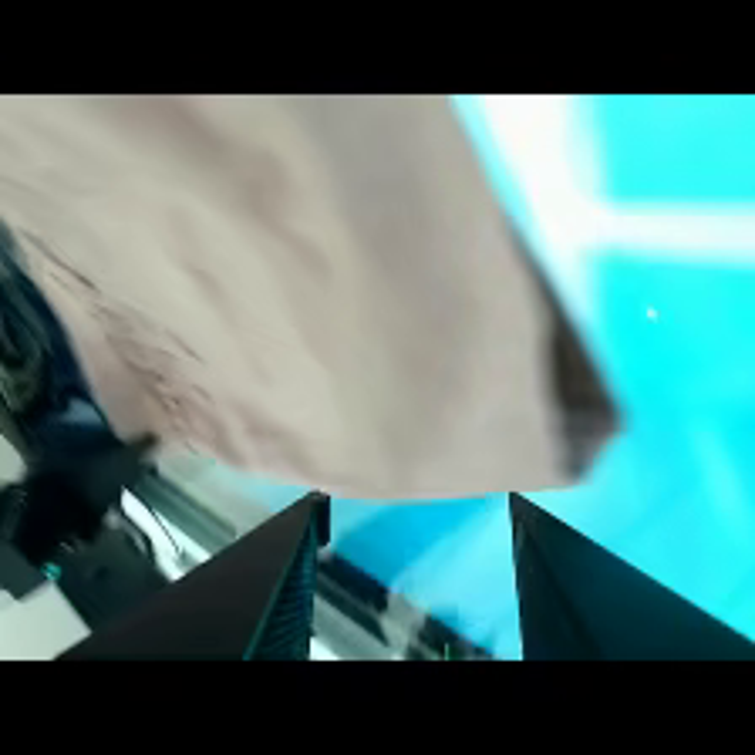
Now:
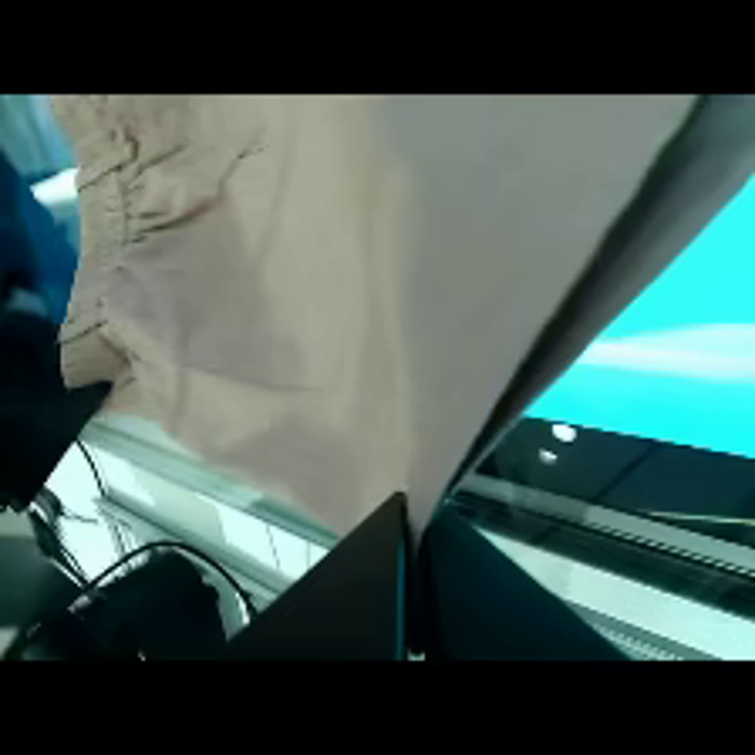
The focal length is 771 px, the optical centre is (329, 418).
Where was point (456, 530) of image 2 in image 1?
on the gripper
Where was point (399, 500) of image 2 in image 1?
on the gripper
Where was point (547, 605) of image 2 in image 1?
on the gripper
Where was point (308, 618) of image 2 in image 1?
on the gripper
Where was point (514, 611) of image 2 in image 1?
on the gripper
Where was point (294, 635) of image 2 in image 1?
on the gripper
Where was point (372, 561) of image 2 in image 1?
on the gripper
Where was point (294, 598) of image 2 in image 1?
on the gripper
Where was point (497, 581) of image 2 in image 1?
on the gripper
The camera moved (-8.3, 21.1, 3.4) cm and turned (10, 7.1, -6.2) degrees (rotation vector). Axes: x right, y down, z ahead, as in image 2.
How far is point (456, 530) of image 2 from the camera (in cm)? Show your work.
Same point in image 1: it moves with the camera, so can't triangulate
Depth ~ 14.2 cm
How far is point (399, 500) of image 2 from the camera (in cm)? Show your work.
Same point in image 1: it moves with the camera, so can't triangulate
Depth ~ 15.9 cm
